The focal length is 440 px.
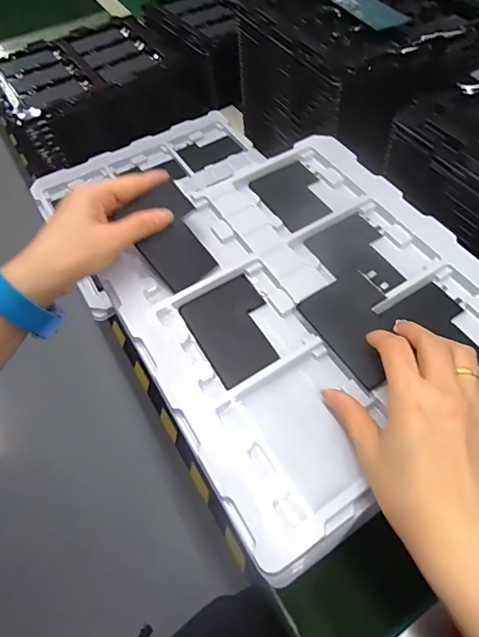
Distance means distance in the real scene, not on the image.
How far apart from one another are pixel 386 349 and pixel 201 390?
135 millimetres

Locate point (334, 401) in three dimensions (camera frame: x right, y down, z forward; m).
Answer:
(0.066, 0.057, 0.302)

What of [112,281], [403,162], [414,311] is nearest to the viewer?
[414,311]

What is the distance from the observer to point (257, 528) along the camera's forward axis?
0.27m

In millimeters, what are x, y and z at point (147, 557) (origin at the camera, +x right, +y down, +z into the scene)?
(-162, 431, 840)

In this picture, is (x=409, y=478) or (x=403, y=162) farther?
(x=403, y=162)

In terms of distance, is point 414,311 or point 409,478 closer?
point 409,478

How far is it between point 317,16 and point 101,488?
2.664 feet

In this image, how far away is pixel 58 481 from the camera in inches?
30.85

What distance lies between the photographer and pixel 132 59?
710 millimetres

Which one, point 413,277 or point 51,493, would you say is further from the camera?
point 51,493

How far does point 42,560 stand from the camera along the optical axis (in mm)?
766

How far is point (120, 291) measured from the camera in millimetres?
380

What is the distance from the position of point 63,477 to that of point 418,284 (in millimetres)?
683

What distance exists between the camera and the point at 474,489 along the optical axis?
22.4 cm

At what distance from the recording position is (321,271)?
1.222 ft

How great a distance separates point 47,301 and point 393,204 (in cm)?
30.9

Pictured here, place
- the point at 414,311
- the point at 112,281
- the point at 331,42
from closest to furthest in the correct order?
the point at 414,311, the point at 112,281, the point at 331,42

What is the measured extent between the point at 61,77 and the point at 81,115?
8.5cm

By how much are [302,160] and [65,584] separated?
0.77m

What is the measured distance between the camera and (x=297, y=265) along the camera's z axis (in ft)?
1.24

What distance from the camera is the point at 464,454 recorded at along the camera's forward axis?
0.23 meters

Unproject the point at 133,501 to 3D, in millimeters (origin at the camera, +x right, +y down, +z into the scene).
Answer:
(-189, 331, 844)
